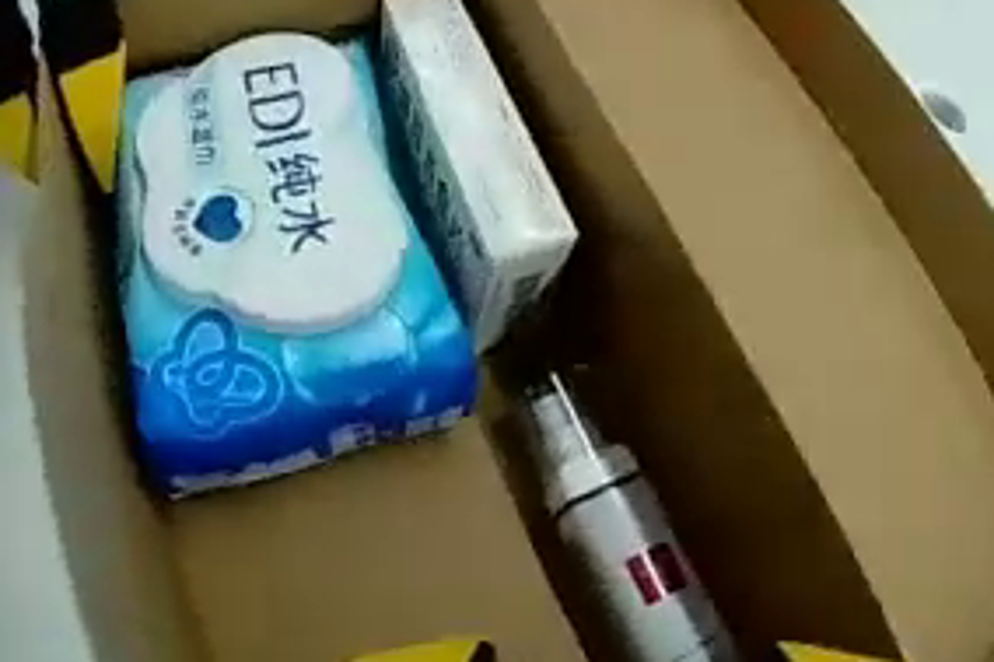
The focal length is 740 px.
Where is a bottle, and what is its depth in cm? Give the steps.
Location: (603, 506)
Edge pixels: (585, 576), (669, 532)
Size in pixels = √((669 − 585)² + (576 − 532)²) = 95 px
Real size ≈ 2.8 cm
Depth = focal length × real size / size in pixels = 740 × 2.8 / 95 = 21.8 cm
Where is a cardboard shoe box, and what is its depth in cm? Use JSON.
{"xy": [862, 411], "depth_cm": 19.9}
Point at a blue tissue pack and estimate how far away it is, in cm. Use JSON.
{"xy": [292, 320], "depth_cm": 17.8}
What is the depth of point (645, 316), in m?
0.21
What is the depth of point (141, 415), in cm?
16.2
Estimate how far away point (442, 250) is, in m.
0.23
